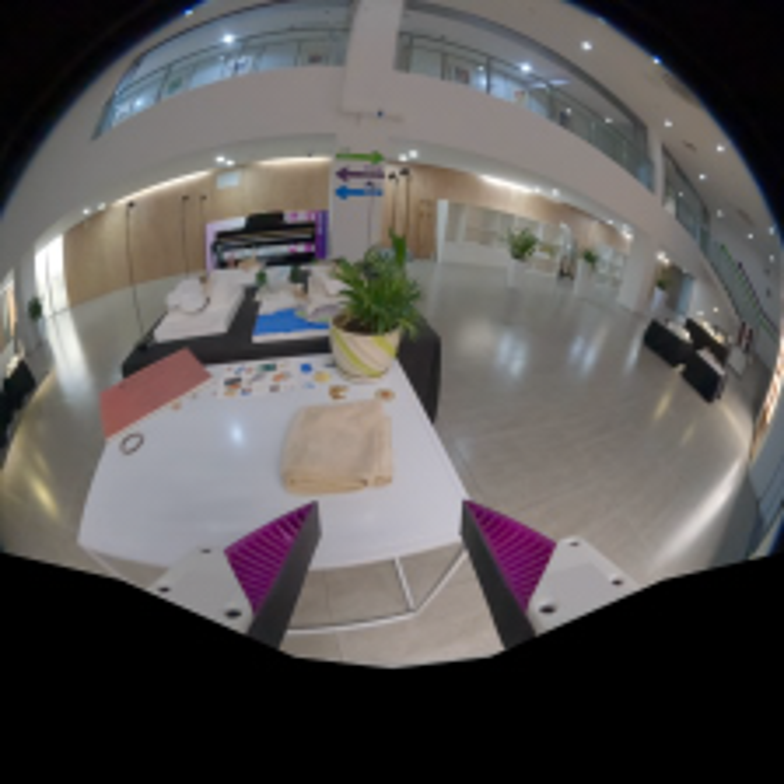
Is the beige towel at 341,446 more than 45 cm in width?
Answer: no
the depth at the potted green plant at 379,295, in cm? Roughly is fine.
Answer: Approximately 67 cm.
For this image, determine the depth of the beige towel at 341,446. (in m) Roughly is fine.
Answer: 0.57 m from the camera.
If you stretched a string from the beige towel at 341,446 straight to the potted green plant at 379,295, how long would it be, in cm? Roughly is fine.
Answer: 34 cm or so.
